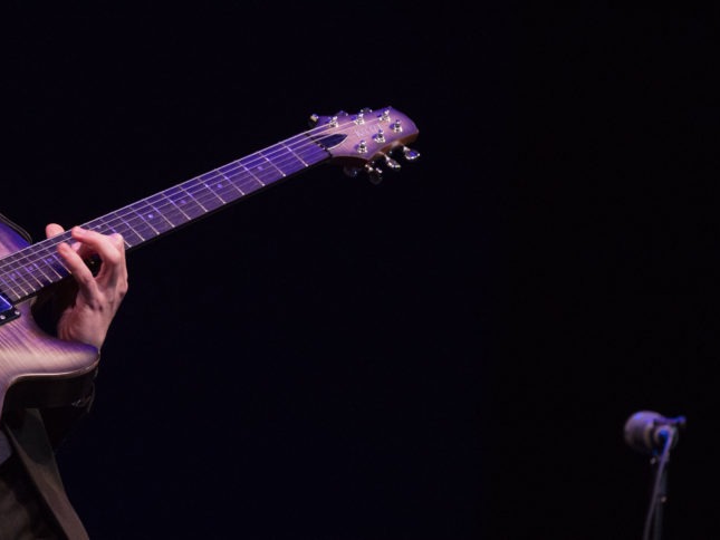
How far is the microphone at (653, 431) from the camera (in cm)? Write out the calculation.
Opposite edges: (624, 425), (685, 425)
Physical size across the view ≈ 16.2 cm
Size in the image = 685 − 624 = 61 px
Focal length ≈ 2460 px
Distance from the camera = focal length × physical size ÷ size in the image = 2460 × 16.2 ÷ 61 = 653.3 cm
